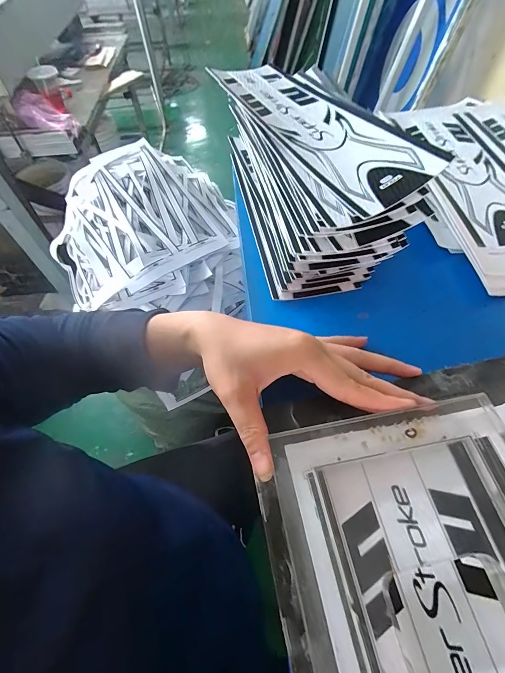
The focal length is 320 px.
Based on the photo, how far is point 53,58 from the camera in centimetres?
202.2

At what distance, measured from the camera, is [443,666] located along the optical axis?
0.537ft

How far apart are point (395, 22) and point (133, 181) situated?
170.0cm

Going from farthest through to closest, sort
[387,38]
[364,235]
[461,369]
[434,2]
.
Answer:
[387,38]
[434,2]
[364,235]
[461,369]

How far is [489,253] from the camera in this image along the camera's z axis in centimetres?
32.9

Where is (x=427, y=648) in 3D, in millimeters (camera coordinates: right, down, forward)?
(92, 164, 167)

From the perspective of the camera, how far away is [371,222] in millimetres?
282

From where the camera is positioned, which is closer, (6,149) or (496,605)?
(496,605)

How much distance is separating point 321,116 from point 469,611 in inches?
17.03

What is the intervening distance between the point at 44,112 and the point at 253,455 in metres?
1.645

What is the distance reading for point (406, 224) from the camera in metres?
0.280

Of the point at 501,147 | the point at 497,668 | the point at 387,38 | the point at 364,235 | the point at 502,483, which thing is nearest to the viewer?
the point at 497,668

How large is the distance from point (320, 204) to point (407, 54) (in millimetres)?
1626

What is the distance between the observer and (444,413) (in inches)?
8.81

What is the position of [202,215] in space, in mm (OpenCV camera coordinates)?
(-114, -276, 729)

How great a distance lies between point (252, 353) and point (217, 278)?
1.654 feet

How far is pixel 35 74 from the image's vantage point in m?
1.290

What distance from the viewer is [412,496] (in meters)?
0.199

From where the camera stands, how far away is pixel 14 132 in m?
1.270

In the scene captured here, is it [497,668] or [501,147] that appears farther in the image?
[501,147]

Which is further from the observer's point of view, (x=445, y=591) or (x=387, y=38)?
(x=387, y=38)

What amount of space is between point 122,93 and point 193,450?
2685mm

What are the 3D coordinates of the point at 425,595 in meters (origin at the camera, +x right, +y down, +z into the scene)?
(0.097, 0.145, 0.178)
